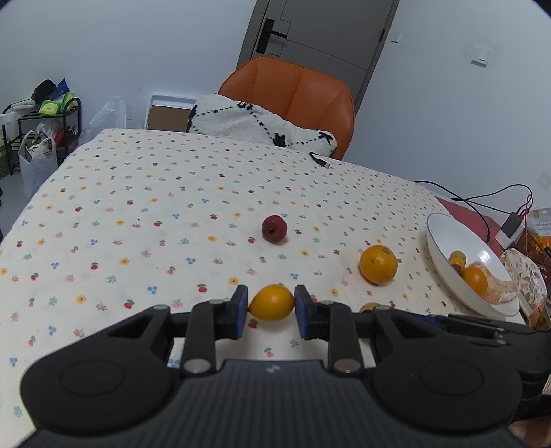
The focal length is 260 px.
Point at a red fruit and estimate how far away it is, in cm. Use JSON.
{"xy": [274, 227], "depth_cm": 24.2}
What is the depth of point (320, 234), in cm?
28.4
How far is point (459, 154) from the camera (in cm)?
89.4
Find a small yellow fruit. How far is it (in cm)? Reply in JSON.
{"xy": [272, 302], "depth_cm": 15.1}
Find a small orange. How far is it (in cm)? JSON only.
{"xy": [377, 262], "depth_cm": 23.2}
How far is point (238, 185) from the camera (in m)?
0.315
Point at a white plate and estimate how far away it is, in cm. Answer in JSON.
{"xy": [448, 235], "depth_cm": 35.4}
